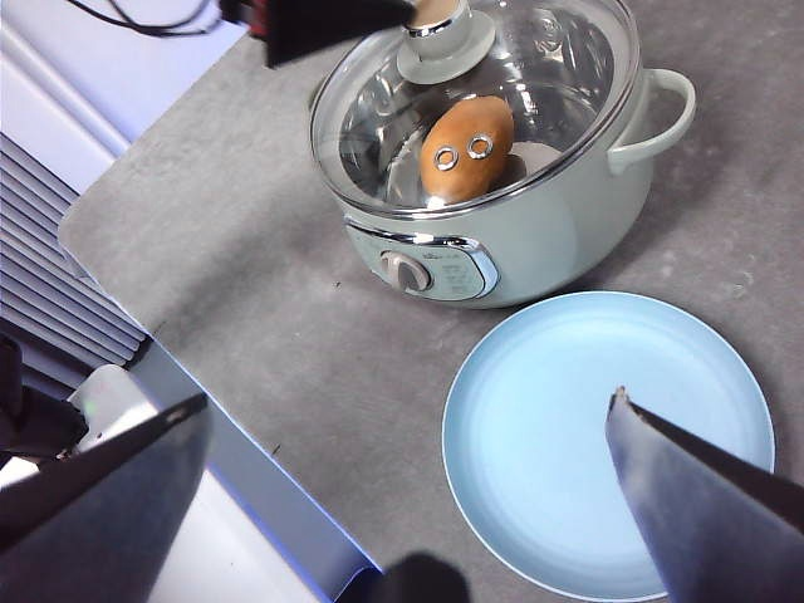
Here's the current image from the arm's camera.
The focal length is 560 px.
Am I, at my fingertips, closer than 80 cm to the orange-brown potato @ <486, 116>?
1. No
2. Yes
2
how should the end effector move to reach the light-blue plate @ <532, 476>, relative to itself
1. left 8.1 cm; up 17.6 cm; forward 19.7 cm
2. left 8.1 cm; down 17.6 cm; forward 19.7 cm
3. right 8.1 cm; down 17.6 cm; forward 19.7 cm
4. right 8.1 cm; up 17.6 cm; forward 19.7 cm
3
